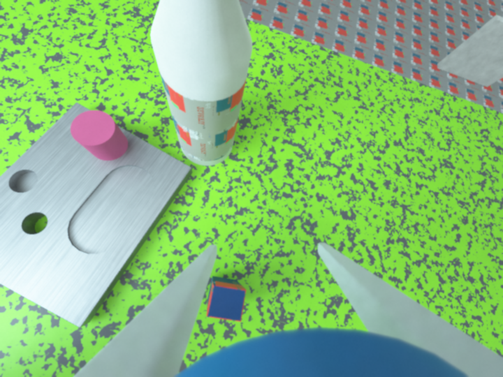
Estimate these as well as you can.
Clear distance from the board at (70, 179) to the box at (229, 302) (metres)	0.08 metres
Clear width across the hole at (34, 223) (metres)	0.02 metres
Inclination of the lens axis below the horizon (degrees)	71 deg
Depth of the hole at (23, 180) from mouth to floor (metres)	0.01 metres
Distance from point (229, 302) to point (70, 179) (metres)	0.21 metres
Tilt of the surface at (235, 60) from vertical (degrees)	26 deg
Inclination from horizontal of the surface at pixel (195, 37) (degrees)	64 deg
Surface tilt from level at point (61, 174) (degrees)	0 deg
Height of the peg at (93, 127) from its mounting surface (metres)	0.04 metres
